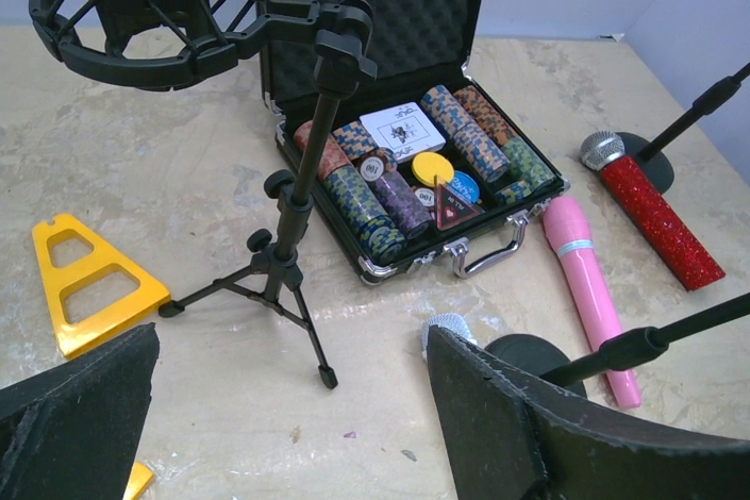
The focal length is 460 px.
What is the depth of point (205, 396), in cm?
37.6
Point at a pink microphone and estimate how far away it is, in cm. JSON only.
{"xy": [567, 229], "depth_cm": 50.8}
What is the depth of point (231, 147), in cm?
51.3
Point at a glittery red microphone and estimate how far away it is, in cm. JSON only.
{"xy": [652, 215], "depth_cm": 55.8}
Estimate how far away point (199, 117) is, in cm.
52.4
